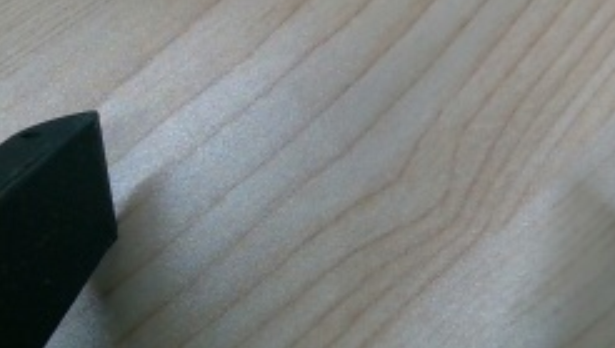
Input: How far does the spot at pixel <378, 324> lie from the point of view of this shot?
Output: 9.3 cm
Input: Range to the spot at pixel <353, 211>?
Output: 9.9 cm
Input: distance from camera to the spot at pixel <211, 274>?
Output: 9.6 cm
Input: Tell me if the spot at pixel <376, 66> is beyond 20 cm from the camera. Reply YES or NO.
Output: NO
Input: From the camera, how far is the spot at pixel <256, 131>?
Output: 10.5 cm
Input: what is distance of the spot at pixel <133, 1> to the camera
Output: 11.6 cm
